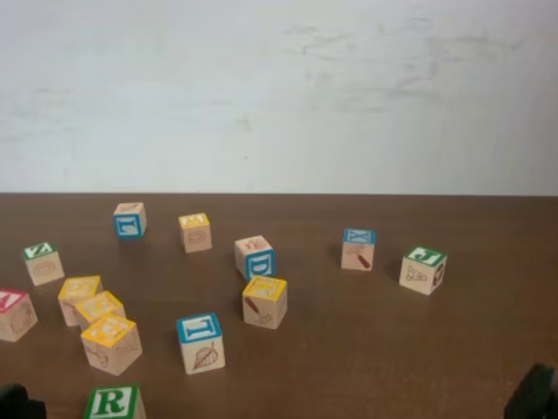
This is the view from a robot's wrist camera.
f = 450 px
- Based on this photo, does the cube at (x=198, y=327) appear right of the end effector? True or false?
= False
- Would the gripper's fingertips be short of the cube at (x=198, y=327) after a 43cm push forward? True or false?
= False
